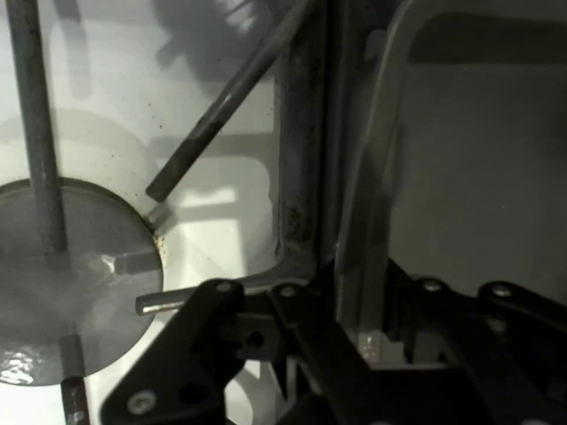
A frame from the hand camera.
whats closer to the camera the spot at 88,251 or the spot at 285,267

The spot at 88,251

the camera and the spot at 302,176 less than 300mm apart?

Yes

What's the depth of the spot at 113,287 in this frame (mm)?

174mm

